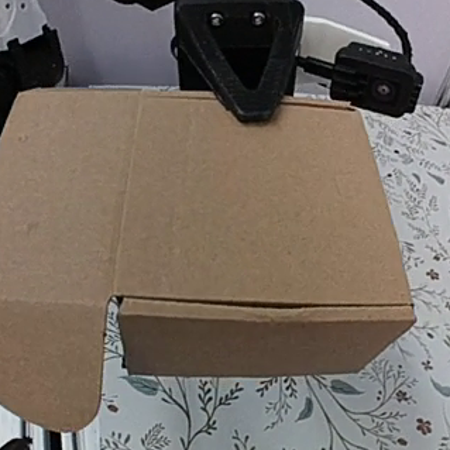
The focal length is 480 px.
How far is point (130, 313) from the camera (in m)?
0.142
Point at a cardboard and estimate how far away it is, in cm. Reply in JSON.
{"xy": [243, 244], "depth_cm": 16.1}
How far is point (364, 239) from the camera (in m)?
0.170
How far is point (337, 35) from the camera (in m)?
0.269
